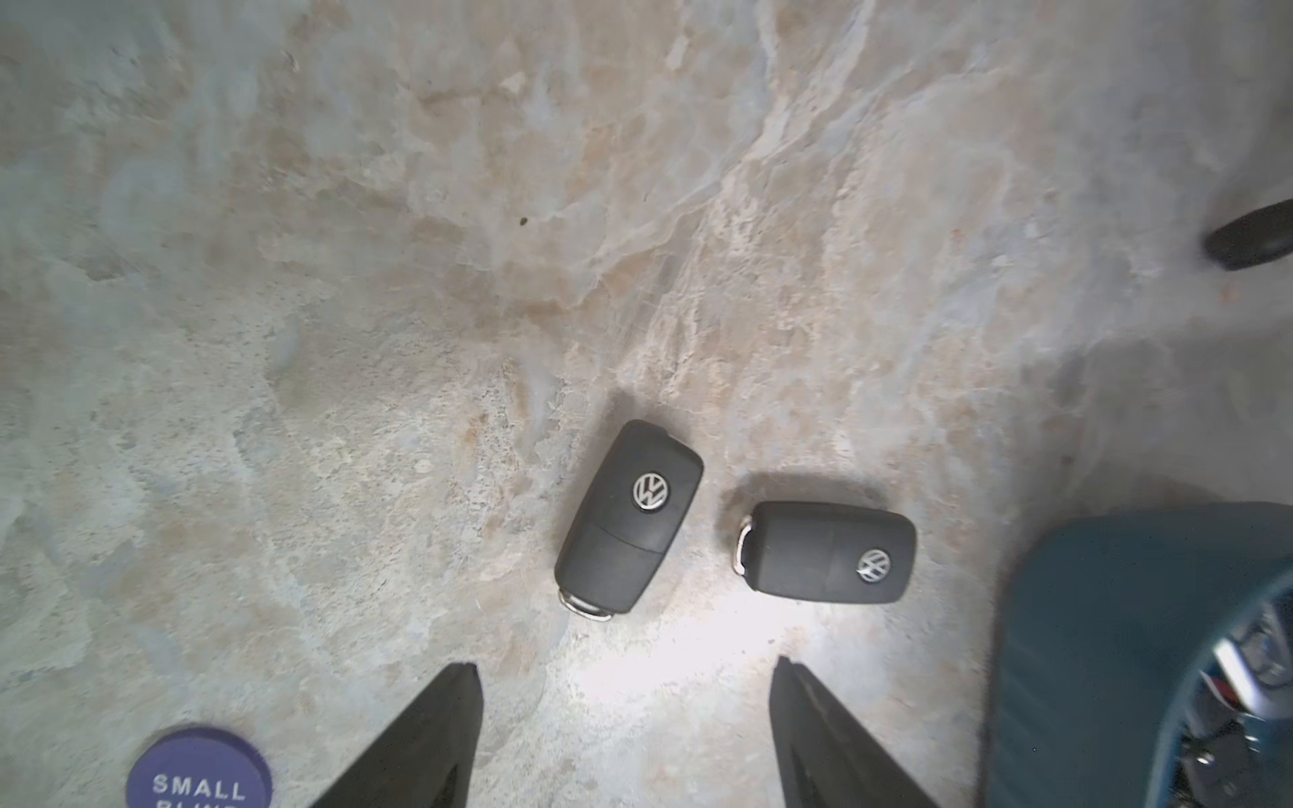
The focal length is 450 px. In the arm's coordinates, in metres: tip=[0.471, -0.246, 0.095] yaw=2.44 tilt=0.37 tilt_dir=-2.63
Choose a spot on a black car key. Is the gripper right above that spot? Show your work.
Black car key: pixel (640, 495)
Where the gripper would land: (607, 558)
Offset right in the image ≈ 0.012 m
Offset up in the image ≈ 0.020 m
Image right, in the arm's axes = (cos(yaw), sin(yaw)) = (cos(2.44), sin(2.44)) = (-0.764, 0.645)
Image up, in the arm's axes = (-sin(yaw), cos(yaw)) = (-0.645, -0.764)
Move = offset right · image right + offset up · image up = 0.012 · (-0.764, 0.645) + 0.020 · (-0.645, -0.764) = (-0.022, -0.008) m
Goal = tip + move = (0.471, -0.246) + (-0.022, -0.008) = (0.449, -0.254) m
Length of the move = √((-0.022)² + (-0.008)²) = 0.023 m
Lined up (within 0.02 m)? 0.023 ≥ 0.02, so no
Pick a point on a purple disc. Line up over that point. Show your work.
Purple disc: pixel (199, 769)
Where the gripper would land: (607, 558)
Offset right in the image ≈ -0.146 m
Offset up in the image ≈ -0.074 m
Image right, in the arm's axes = (cos(yaw), sin(yaw)) = (cos(2.44), sin(2.44)) = (-0.764, 0.645)
Image up, in the arm's axes = (-sin(yaw), cos(yaw)) = (-0.645, -0.764)
Move = offset right · image right + offset up · image up = -0.146 · (-0.764, 0.645) + (-0.074) · (-0.645, -0.764) = (0.159, -0.038) m
Goal = tip + move = (0.471, -0.246) + (0.159, -0.038) = (0.630, -0.284) m
Length of the move = √(0.159² + (-0.038)²) = 0.163 m
Lined up before moving (within 0.02 m)? 0.163 ≥ 0.02, so no
